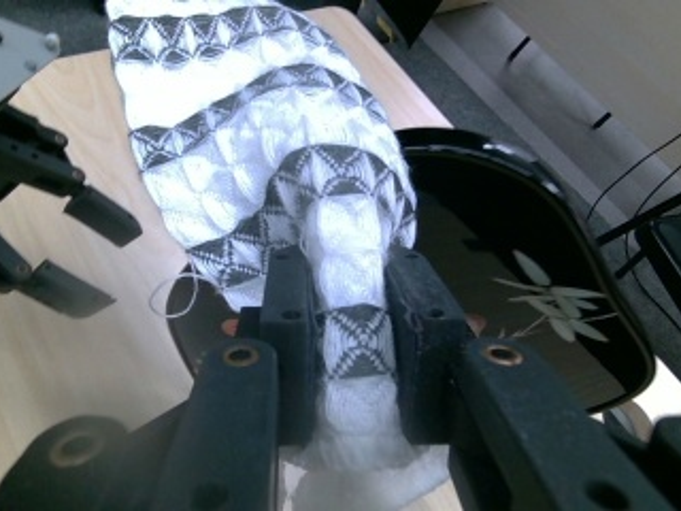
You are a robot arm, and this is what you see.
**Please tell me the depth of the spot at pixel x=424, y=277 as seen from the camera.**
89mm from the camera.

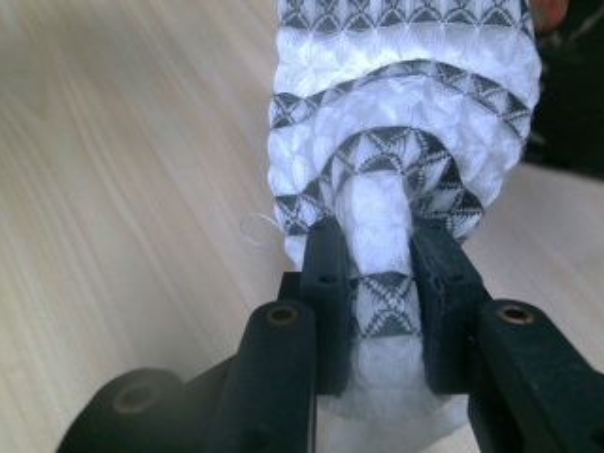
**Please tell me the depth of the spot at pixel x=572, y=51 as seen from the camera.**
125mm from the camera.

